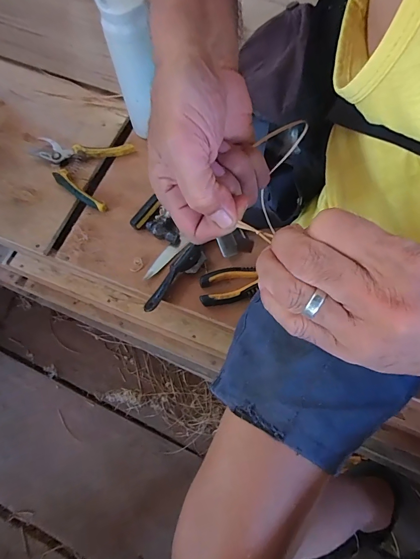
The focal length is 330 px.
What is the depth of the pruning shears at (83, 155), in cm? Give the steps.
Edges: (35, 152), (135, 152)
Actual size parallel to the image plane ≈ 17.4 cm
Size in the image = 135 − 35 = 100 px
Depth = focal length × actual size ÷ size in the image = 330 × 17.4 ÷ 100 = 57.4 cm
